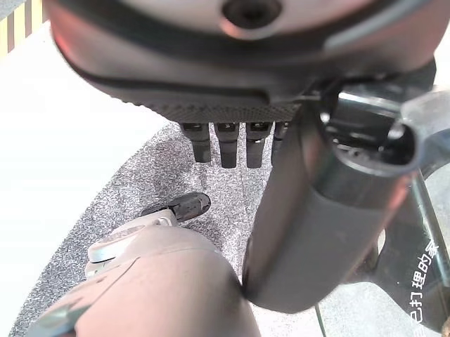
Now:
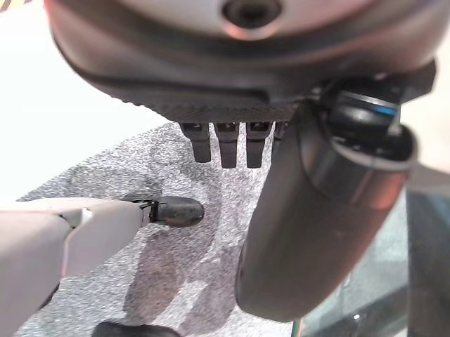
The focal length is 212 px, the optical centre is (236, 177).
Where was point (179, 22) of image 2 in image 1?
on the gripper
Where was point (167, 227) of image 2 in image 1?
[186, 222]
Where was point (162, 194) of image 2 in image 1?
[171, 198]
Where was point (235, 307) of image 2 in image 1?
hidden
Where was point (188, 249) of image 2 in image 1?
[209, 231]
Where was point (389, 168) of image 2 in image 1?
on the gripper
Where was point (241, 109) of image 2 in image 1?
on the gripper
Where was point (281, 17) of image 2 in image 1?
on the gripper
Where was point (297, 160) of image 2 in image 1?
on the gripper
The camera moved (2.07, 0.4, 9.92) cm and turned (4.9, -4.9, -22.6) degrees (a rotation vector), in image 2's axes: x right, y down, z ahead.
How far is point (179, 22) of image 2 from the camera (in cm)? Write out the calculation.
In image 1: it moves with the camera, so can't triangulate
Depth by eye ≈ 4.6 cm
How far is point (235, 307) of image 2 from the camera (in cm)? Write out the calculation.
In image 1: hidden, so can't triangulate
Depth by eye ≈ 49.8 cm
